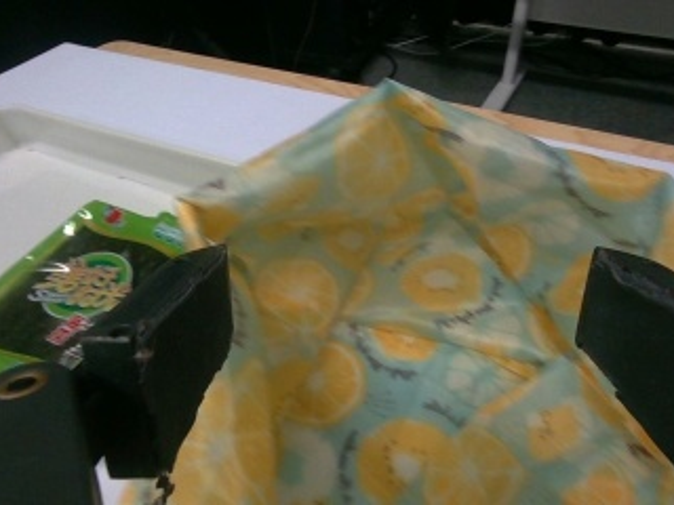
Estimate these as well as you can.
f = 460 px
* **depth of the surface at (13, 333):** 264 millimetres.
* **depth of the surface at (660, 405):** 69 millimetres.
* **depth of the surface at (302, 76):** 534 millimetres.
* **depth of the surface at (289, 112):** 445 millimetres.
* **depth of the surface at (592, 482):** 175 millimetres.
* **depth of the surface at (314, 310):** 241 millimetres.
